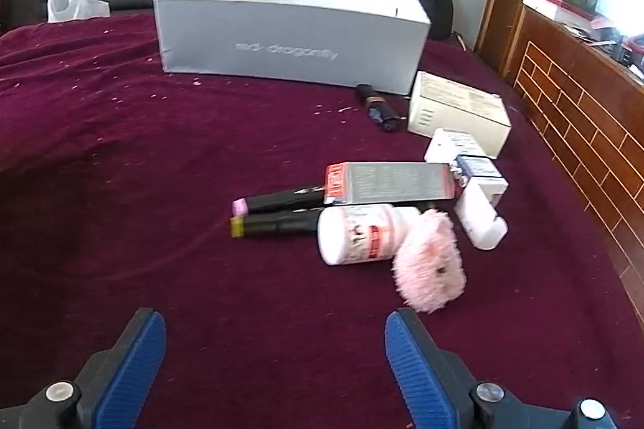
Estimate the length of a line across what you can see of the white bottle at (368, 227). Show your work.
Real span ≈ 3.4 cm
Edge pixels: (367, 205), (371, 261)
Span in the image = sqrt((371 - 367)^2 + (261 - 205)^2) = 56 px
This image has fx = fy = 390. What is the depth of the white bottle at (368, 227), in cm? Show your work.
Depth = focal length * real span / span in the image = 390 * 3.4 / 56 = 23.7 cm
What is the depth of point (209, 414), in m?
0.167
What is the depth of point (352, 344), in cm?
20.0
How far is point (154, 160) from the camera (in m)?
0.300
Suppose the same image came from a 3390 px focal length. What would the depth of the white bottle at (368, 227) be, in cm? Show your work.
Depth = focal length * real span / span in the image = 3390 * 3.4 / 56 = 205.8 cm
